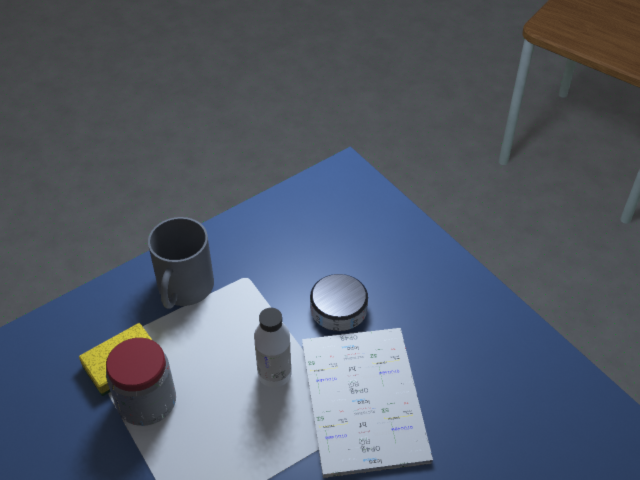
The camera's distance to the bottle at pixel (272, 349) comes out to 1.14 m.
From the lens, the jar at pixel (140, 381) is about 1.10 m away.
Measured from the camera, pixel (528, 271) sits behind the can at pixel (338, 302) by 1.01 m.
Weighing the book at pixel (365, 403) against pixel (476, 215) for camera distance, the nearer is the book at pixel (365, 403).
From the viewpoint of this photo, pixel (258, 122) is 2.66 m away.
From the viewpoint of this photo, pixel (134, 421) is 1.16 m away.
